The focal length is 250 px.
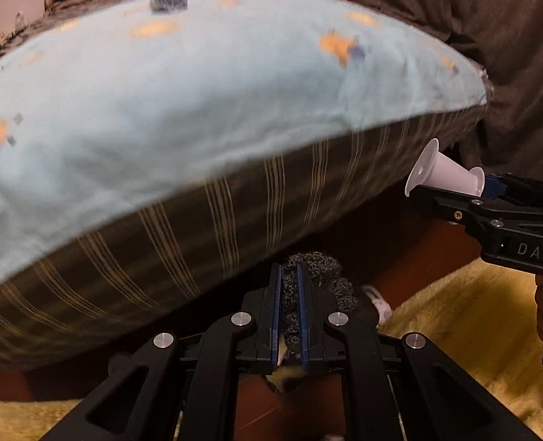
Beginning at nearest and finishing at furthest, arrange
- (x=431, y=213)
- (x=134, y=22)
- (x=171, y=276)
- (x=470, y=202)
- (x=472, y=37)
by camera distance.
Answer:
(x=470, y=202), (x=431, y=213), (x=171, y=276), (x=134, y=22), (x=472, y=37)

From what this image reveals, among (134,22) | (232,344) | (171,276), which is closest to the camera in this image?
(232,344)

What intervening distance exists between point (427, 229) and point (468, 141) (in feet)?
1.775

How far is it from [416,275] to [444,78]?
555 mm

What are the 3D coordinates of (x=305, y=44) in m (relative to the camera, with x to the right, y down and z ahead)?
(0.025, -0.139, 0.161)

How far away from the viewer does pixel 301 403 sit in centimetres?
43.4

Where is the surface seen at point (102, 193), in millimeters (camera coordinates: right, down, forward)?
(-85, -12, 104)

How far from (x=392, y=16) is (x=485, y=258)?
1.242 metres

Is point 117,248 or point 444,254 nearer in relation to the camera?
point 117,248

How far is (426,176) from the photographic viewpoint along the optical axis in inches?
5.49

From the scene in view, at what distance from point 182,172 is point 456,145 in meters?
1.195

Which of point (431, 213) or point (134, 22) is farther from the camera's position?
point (134, 22)

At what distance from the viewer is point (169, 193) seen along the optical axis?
0.124 m

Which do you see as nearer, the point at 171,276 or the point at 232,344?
the point at 232,344

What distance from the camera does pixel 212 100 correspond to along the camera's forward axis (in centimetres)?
12.6

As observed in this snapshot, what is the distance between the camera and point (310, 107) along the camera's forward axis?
15.4cm

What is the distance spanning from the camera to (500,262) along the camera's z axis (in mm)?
78

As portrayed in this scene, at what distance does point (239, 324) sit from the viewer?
0.248ft

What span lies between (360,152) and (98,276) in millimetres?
217

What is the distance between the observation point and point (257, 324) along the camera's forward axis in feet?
0.258

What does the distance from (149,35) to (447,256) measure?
0.916 meters

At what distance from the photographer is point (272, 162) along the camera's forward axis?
0.499 feet

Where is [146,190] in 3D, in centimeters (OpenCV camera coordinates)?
(-6.4, -1.4, 11.7)
